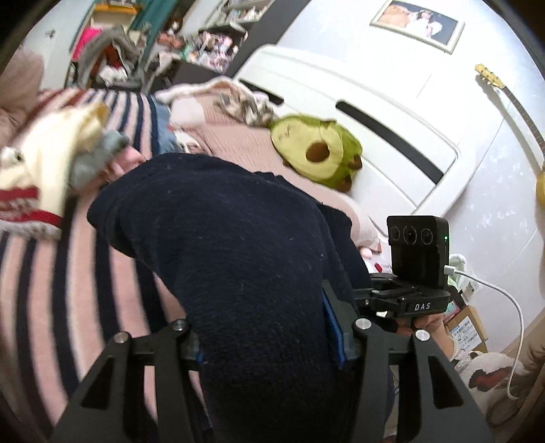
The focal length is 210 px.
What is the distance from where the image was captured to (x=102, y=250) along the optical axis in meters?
0.239

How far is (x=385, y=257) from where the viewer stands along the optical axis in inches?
25.38

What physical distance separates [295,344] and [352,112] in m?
0.889

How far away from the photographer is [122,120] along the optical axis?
1.798 ft

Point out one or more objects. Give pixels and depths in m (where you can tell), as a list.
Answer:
- white headboard (375,112): 0.652 m
- avocado plush (317,150): 0.654 m
- navy knit garment (221,239)

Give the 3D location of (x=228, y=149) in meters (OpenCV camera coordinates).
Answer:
(-0.134, -0.258, 0.620)

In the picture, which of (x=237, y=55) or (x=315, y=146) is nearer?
(x=315, y=146)

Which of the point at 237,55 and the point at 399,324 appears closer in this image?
the point at 399,324

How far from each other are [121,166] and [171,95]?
757mm

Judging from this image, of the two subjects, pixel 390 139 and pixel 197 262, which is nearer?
pixel 197 262

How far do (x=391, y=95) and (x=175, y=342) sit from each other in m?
0.941

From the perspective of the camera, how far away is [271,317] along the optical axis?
80 millimetres

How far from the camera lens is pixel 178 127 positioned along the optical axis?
693mm

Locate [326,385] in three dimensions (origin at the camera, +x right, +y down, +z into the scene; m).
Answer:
(0.024, 0.067, 0.070)

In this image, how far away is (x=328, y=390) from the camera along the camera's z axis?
0.226 ft

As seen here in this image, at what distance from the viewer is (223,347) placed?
0.232ft

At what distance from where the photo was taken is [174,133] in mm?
665
